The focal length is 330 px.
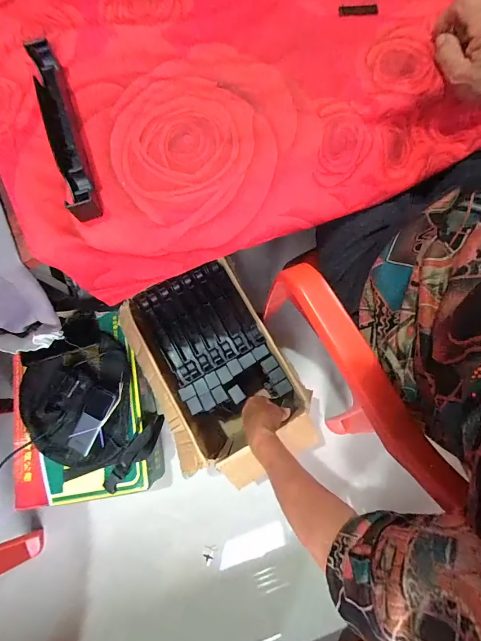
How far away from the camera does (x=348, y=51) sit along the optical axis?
363 mm

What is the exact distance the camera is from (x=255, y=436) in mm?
459

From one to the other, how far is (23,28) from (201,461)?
63.6 cm

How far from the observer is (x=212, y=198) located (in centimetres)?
33.1

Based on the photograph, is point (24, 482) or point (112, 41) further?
point (24, 482)

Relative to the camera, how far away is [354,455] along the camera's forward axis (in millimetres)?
795

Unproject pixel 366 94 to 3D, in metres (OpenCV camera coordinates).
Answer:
(0.139, -0.248, 0.358)

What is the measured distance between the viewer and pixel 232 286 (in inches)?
25.26

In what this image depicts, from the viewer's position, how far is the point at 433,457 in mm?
270

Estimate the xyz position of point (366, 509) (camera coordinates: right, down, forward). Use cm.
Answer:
(28.5, 42.7, 73.8)

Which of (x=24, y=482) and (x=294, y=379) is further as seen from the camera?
(x=24, y=482)

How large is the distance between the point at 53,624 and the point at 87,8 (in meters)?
1.152

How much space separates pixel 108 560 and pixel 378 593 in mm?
802

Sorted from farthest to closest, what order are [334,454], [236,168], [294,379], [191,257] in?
1. [334,454]
2. [294,379]
3. [191,257]
4. [236,168]

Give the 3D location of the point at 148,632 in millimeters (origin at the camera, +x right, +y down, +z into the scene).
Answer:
(-214, 724, 758)

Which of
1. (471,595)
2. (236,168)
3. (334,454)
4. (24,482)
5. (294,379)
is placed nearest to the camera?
(471,595)

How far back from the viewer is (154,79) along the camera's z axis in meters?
0.359

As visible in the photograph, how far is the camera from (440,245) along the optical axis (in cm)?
29.6

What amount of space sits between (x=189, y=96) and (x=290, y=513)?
0.469m

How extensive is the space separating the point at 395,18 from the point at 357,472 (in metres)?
0.824

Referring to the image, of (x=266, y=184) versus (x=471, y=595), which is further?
(x=266, y=184)

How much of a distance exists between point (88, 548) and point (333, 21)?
1092mm

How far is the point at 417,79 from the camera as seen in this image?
367 millimetres
